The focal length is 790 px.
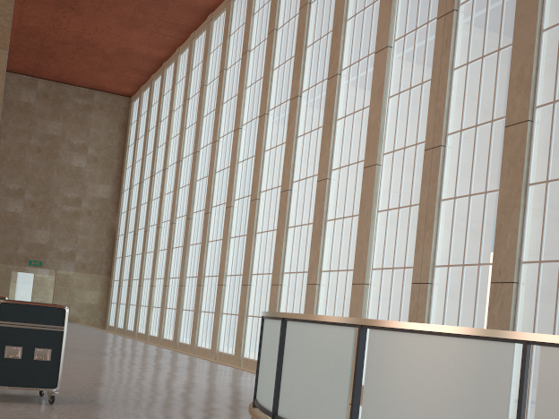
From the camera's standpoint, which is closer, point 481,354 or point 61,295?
point 481,354

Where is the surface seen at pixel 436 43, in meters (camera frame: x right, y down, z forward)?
(4.12, -4.32, 21.12)

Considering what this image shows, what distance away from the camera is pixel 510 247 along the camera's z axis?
1687cm

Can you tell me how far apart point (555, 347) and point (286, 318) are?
16.2 ft

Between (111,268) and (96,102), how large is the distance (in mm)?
12359

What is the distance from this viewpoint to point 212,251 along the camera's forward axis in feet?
123

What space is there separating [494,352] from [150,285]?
1600 inches

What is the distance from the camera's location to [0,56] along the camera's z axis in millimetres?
6410

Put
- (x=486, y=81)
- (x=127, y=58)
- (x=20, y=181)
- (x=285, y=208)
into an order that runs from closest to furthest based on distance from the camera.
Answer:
(x=486, y=81) → (x=285, y=208) → (x=127, y=58) → (x=20, y=181)

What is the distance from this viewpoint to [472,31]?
65.3 feet

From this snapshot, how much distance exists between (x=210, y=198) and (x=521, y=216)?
23.3 m

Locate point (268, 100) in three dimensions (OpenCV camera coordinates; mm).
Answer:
(-434, -4379, 32895)

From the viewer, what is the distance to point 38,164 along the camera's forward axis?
58914 millimetres

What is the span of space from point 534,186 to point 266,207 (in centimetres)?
1602

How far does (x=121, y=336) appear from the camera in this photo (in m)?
41.8

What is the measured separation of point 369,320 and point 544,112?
9106 mm

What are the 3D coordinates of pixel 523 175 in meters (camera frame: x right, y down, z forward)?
(5.22, -0.74, 16.88)

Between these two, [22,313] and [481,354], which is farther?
[22,313]

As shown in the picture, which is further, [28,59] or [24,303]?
[28,59]

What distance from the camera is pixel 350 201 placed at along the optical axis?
24728mm

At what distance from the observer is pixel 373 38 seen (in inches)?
986

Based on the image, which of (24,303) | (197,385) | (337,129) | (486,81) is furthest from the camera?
(337,129)

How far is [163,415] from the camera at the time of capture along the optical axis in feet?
39.5
